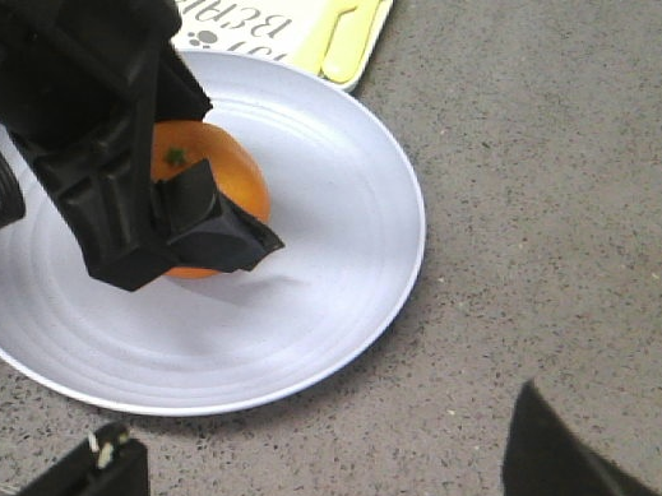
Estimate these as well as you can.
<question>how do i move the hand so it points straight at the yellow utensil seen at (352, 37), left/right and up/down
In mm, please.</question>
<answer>23mm right, 82mm up</answer>
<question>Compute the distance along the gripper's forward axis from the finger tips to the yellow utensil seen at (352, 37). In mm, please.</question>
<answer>361mm</answer>
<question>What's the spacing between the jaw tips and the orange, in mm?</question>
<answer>198mm</answer>
